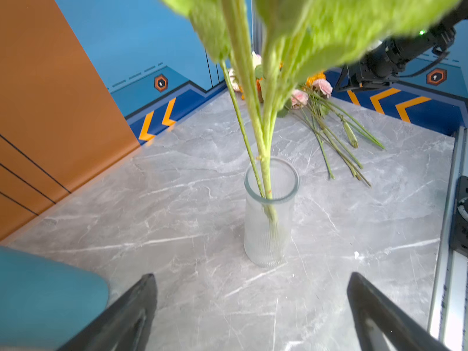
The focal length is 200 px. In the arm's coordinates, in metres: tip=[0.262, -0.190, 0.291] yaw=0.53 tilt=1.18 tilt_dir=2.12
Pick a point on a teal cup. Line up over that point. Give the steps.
Teal cup: at (33, 288)
Going straight down, the gripper lands at: (258, 334)
Error right in the picture ≈ -0.260 m
Error up in the picture ≈ 0.034 m
Picture right, in the arm's axes = (cos(yaw), sin(yaw)) = (cos(0.53), sin(0.53)) = (0.863, 0.506)
Picture up, in the arm's axes = (-sin(yaw), cos(yaw)) = (-0.506, 0.863)
Move = error right · picture right + error up · picture up = -0.260 · (0.863, 0.506) + 0.034 · (-0.506, 0.863) = (-0.242, -0.102) m
New position = tip + move = (0.262, -0.190) + (-0.242, -0.102) = (0.020, -0.292) m
Distance to move = √((-0.242)² + (-0.102)²) = 0.263 m
Lined up before moving (within 0.02 m)? 0.263 ≥ 0.02, so no
